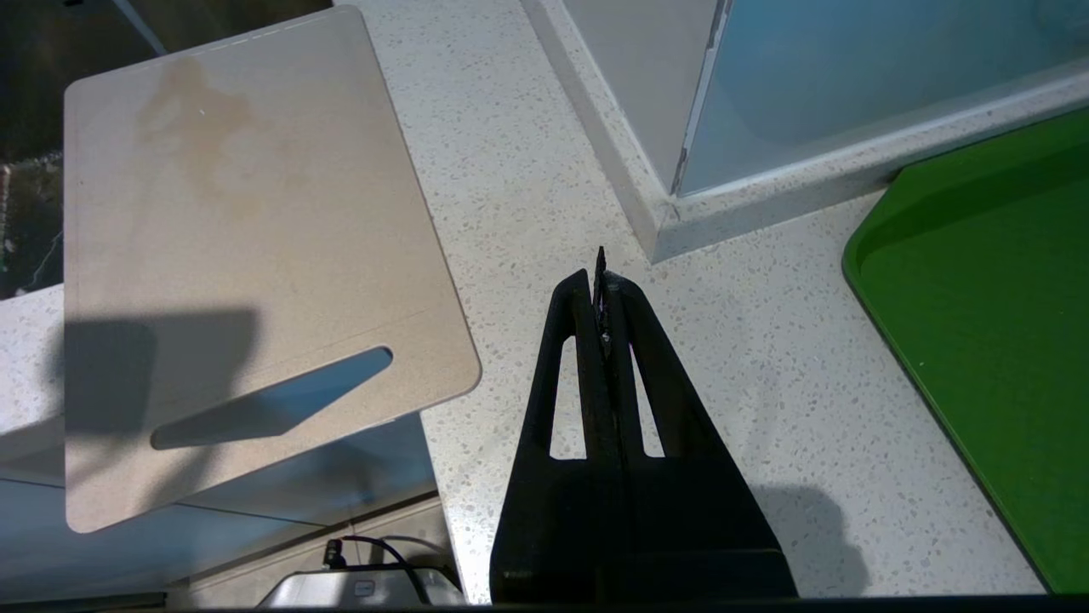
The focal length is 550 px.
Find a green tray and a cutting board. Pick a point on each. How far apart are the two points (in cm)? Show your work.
Green tray: pixel (966, 258), depth ≈ 36.0 cm
Cutting board: pixel (259, 275), depth ≈ 36.6 cm
Offset across the image ≈ 47.4 cm
Depth offset = 36.6 − 36.0 = 0.6 cm
Distance = √(offset across the image² + depth offset²) = √(47.4² + 0.6²) = 47.4 cm
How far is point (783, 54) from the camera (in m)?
0.270
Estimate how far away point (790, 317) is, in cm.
34.8
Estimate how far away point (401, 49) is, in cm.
46.8
